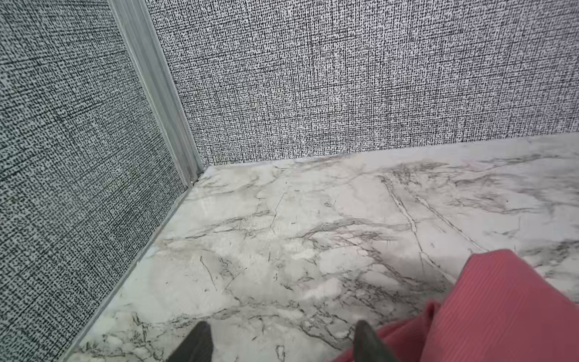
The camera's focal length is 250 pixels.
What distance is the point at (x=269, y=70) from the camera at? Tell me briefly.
Roughly 0.46 m.
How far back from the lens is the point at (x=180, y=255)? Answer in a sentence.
I'd estimate 0.31 m.
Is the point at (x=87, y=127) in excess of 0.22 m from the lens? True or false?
true
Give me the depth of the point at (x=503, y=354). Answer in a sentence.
It's about 0.12 m away.
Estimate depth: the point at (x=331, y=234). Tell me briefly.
Close to 0.31 m.
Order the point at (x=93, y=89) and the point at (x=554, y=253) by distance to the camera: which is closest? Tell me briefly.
the point at (x=554, y=253)
